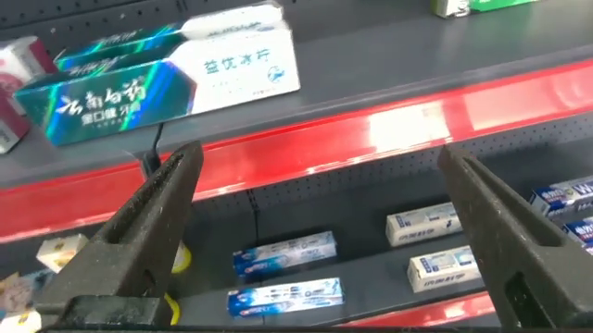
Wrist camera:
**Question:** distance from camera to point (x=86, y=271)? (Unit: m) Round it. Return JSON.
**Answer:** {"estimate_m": 0.07}

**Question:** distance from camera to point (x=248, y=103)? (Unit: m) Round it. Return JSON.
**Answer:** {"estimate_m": 0.24}

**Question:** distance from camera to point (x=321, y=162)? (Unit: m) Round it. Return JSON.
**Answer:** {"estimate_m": 0.23}

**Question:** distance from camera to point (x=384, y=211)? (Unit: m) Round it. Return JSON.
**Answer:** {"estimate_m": 0.64}

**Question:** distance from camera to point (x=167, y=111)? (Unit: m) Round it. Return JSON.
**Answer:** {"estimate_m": 0.23}

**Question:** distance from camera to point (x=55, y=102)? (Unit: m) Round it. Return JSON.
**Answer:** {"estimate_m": 0.21}

